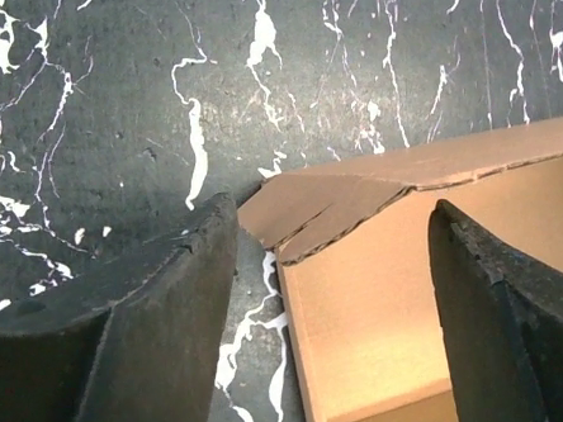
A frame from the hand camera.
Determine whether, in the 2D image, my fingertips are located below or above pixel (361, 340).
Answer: above
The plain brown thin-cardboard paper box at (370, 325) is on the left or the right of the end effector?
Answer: right
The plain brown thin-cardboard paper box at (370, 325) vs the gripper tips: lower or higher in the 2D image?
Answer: lower
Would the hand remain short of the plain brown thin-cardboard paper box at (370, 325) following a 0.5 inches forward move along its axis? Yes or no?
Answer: yes
